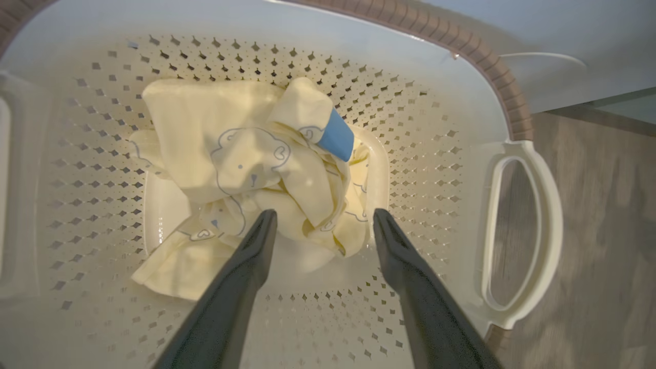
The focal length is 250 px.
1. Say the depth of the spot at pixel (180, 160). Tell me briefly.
The spot at pixel (180, 160) sits 19.2 cm from the camera.
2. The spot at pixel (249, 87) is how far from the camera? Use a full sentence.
The distance from the camera to the spot at pixel (249, 87) is 19.1 cm.
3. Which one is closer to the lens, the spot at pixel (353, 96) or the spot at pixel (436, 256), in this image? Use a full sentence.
Between the spot at pixel (353, 96) and the spot at pixel (436, 256), the lens is nearest to the spot at pixel (436, 256).
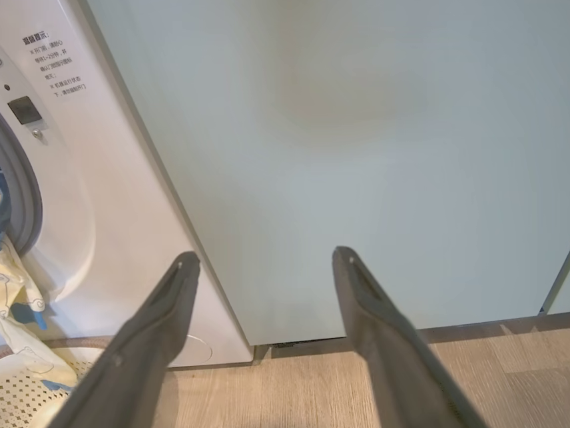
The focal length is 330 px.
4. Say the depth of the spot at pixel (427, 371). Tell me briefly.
The spot at pixel (427, 371) sits 6.8 cm from the camera.
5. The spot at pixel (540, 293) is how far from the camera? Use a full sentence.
The distance from the camera to the spot at pixel (540, 293) is 44.1 cm.
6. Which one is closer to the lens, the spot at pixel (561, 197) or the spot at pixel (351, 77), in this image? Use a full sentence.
Between the spot at pixel (561, 197) and the spot at pixel (351, 77), the lens is nearest to the spot at pixel (351, 77).
